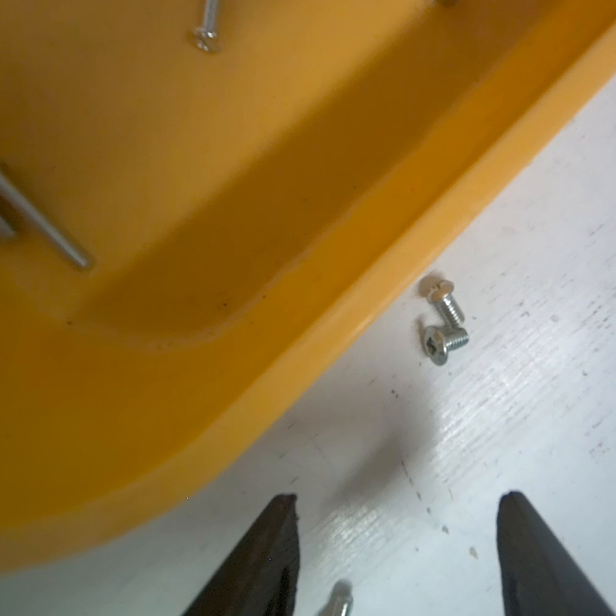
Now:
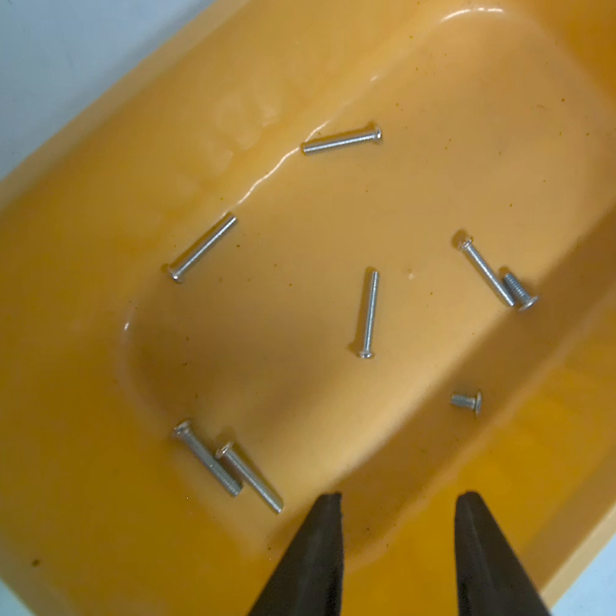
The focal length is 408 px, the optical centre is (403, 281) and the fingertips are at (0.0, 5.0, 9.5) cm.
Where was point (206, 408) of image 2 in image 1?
out of view
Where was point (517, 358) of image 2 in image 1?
[438, 76]
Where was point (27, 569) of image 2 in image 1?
out of view
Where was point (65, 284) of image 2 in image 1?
out of view
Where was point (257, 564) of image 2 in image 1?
[52, 340]
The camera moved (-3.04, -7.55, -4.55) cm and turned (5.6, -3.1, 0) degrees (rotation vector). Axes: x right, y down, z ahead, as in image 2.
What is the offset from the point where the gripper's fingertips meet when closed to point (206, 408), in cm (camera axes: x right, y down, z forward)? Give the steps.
Match in image 1: out of view, so can't triangulate
Estimated depth ≈ 15.8 cm
Right of the camera ≈ -7.7 cm
Down from the camera ≈ 4.6 cm
Offset = (right, down, depth) - fingertips = (-7.7, 4.6, 15.8) - (0.0, 5.0, 9.5) = (-7.7, -0.4, 6.3) cm
Would the fingertips close on that exact spot? no
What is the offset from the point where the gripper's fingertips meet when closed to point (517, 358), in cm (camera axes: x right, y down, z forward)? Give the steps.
Match in image 1: (438, 76)
Lens distortion: small
Corrected for the turn = (438, 76) rotated by (-5.6, 3.1, 0) degrees = (458, 123)
Parallax in y = 123 - 358 = -235 px
Pixels from centre = 123 - 281 = -158 px
Depth = (focal length × move down - pixels from centre × move ahead) / parallax = (408 × (-7.55) - (-158) × (-4.55)) / (-235) = (-3080.4 - 718.9) / (-235) = -3799.3 / (-235) = 16.2 cm
Right of the camera ≈ 4.5 cm
Down from the camera ≈ 2.9 cm
Offset = (right, down, depth) - fingertips = (4.5, 2.9, 16.2) - (0.0, 5.0, 9.5) = (4.5, -2.1, 6.7) cm
Would the fingertips close on that exact spot? no
